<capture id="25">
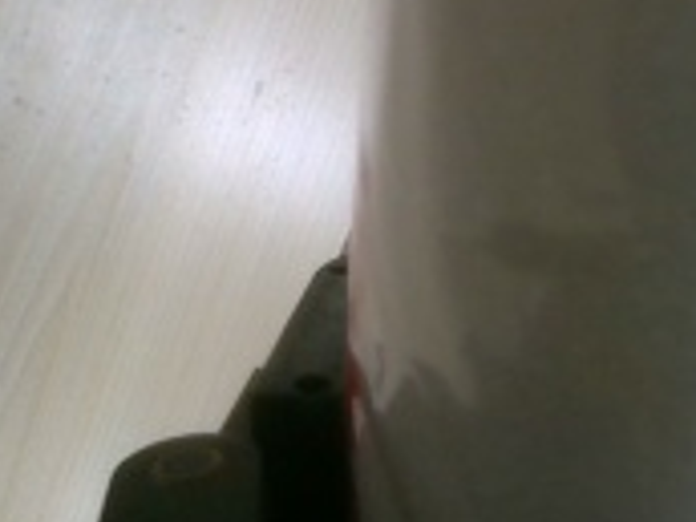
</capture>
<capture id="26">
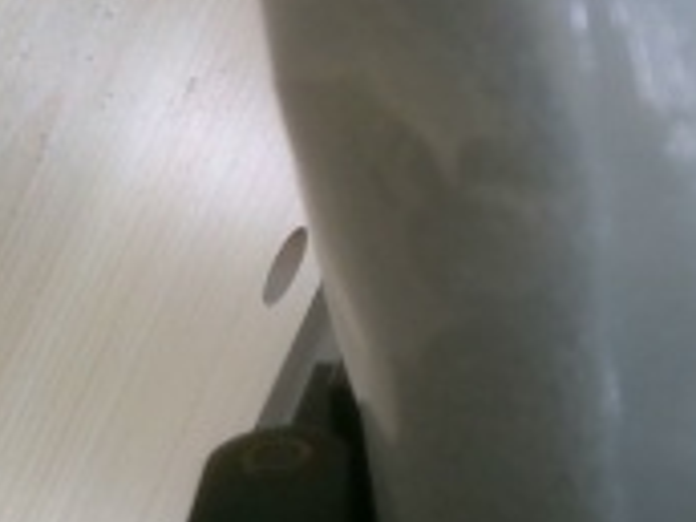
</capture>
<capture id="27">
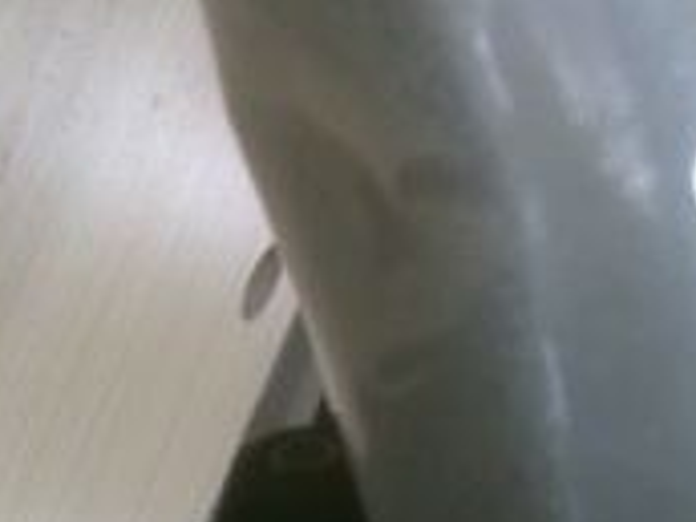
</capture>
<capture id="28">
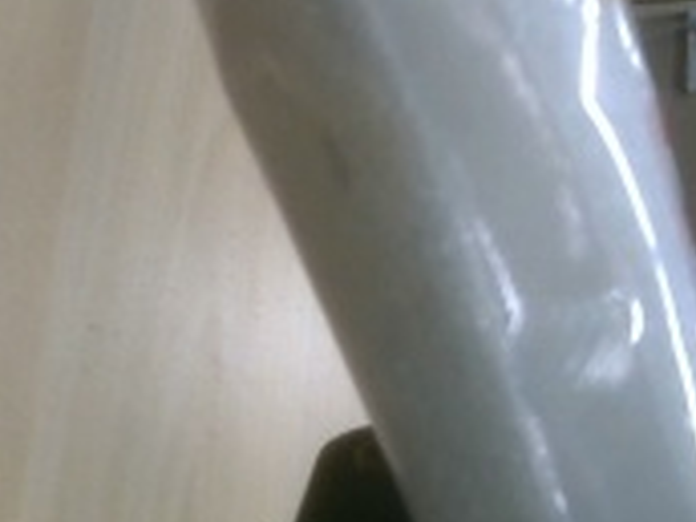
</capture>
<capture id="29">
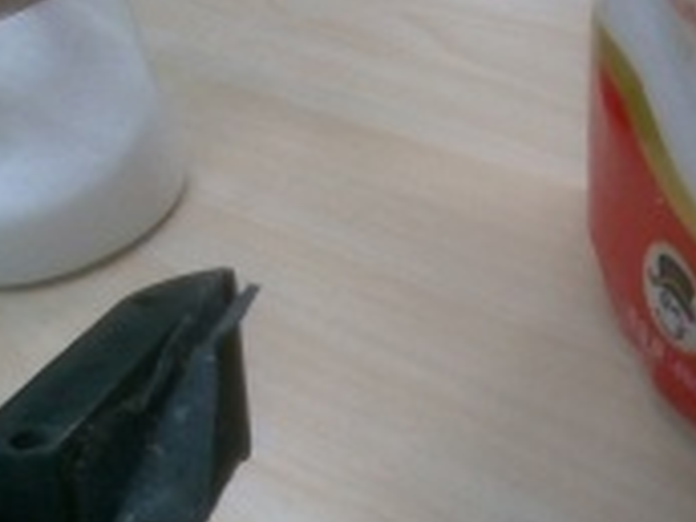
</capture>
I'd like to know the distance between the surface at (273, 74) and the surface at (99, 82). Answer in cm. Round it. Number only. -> 10
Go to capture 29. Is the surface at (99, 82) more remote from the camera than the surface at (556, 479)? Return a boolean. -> True
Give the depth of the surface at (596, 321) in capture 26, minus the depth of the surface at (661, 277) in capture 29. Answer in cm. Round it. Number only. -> -10
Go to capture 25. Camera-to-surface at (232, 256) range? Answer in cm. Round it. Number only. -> 37
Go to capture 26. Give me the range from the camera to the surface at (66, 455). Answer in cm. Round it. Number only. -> 38
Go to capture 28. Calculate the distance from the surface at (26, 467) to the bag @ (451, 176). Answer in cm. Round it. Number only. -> 19
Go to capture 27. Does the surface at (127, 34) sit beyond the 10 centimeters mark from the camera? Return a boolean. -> True
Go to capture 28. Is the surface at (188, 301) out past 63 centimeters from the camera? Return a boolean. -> False
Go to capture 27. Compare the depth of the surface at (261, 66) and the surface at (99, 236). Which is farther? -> surface at (99, 236)
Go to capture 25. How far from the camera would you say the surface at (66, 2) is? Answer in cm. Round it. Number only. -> 23
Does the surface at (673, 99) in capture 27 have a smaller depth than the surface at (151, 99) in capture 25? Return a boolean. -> True
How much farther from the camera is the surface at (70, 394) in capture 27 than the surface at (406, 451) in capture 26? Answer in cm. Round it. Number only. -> 31
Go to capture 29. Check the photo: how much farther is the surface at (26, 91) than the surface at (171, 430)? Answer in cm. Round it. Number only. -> 14
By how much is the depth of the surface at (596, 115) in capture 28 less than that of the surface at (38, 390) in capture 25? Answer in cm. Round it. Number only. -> 21
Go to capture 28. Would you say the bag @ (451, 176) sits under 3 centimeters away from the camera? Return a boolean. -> False
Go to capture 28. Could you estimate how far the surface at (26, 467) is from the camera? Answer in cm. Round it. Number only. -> 22
